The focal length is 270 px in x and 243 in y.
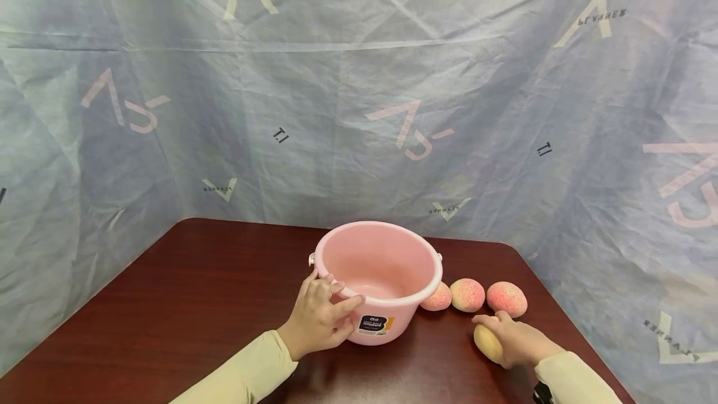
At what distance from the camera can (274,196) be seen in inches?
28.06

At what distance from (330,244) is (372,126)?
11.47 inches

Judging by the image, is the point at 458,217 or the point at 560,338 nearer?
the point at 560,338

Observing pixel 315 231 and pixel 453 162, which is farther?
pixel 315 231

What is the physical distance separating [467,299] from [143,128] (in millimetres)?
810

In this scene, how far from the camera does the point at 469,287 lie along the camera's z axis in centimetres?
55.0

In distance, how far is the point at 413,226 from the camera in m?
0.770

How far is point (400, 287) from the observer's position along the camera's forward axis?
59.2cm

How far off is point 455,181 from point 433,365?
1.475 feet

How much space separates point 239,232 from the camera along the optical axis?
2.561 ft

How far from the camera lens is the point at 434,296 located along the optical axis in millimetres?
527

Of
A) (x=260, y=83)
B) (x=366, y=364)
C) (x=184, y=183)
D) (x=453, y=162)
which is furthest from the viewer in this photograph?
(x=184, y=183)

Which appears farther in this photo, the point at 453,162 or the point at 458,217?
the point at 458,217

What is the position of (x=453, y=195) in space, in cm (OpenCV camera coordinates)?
(25.4, -1.8, 71.0)

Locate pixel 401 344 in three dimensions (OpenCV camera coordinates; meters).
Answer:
(0.082, 0.297, 0.498)

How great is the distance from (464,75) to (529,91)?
16.7 centimetres

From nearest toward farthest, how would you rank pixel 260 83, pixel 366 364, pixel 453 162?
pixel 366 364, pixel 260 83, pixel 453 162

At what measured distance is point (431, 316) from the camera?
0.555 metres

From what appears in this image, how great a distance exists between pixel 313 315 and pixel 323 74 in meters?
0.471

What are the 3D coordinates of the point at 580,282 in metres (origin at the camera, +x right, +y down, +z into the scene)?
(0.489, 0.196, 0.585)

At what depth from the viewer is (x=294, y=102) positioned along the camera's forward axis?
561 millimetres

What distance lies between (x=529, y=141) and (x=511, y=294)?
38.7cm

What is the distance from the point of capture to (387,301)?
37.5 cm
